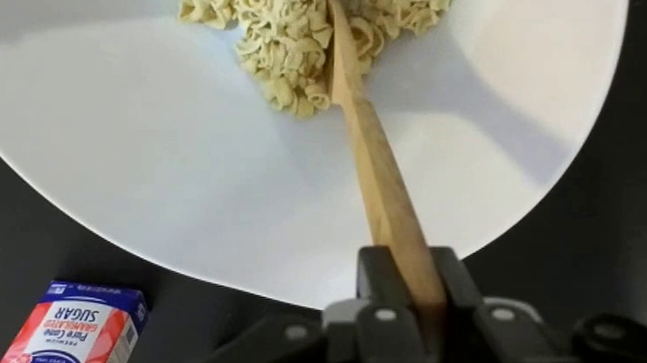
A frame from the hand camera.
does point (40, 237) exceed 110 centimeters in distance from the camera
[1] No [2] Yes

1

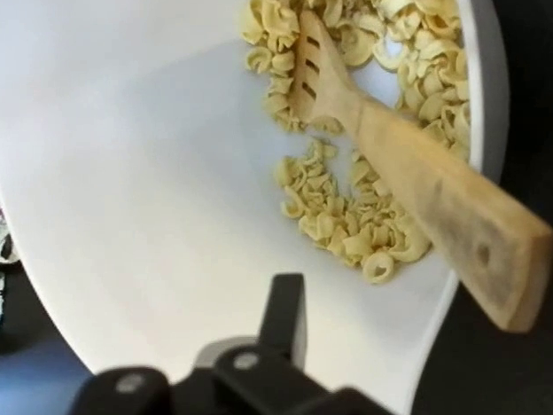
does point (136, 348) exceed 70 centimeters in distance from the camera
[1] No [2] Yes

1

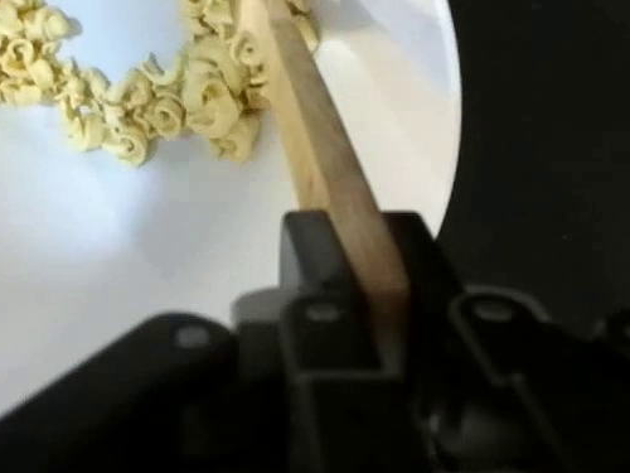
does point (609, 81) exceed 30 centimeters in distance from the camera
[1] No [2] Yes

2

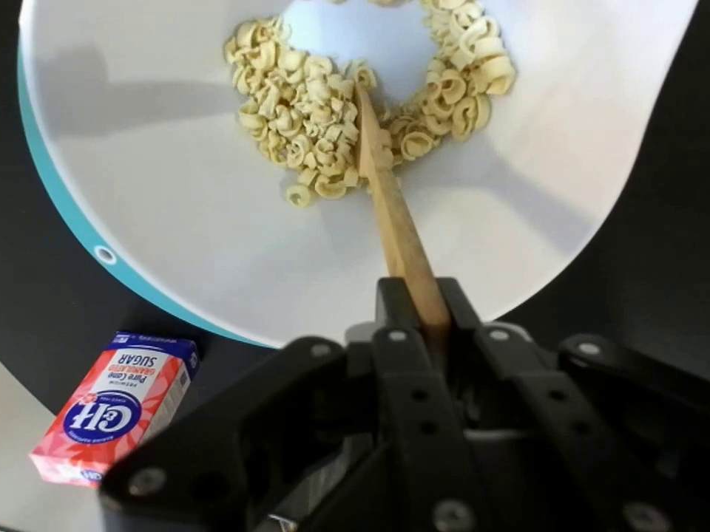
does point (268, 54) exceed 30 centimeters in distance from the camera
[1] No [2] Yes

2

